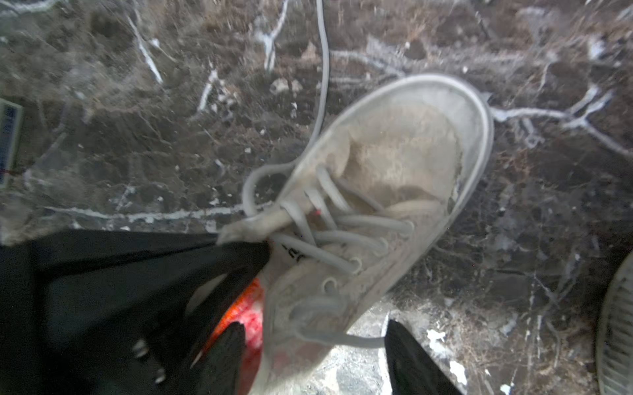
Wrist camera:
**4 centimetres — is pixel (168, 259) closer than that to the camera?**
No

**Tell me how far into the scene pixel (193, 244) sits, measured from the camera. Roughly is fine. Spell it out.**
Ten centimetres

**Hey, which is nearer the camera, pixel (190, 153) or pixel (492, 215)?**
Pixel (492, 215)

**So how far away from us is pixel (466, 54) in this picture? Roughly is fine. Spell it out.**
Seventeen centimetres

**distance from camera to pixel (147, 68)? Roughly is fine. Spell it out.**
Twenty-two centimetres

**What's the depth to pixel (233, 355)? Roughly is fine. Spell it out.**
Eight centimetres

